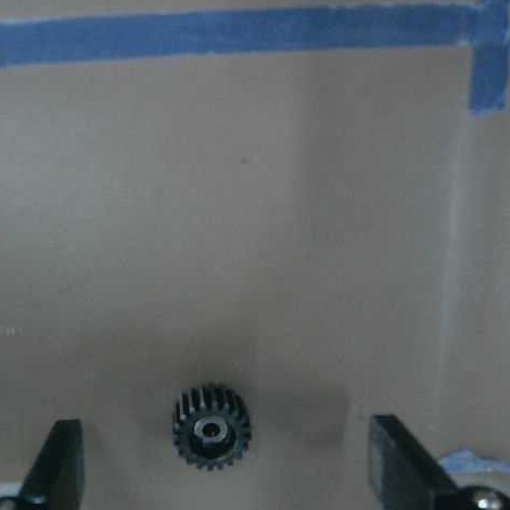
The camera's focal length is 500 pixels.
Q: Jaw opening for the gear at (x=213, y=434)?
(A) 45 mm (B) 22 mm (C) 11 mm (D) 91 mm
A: B
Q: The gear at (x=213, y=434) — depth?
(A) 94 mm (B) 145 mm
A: B
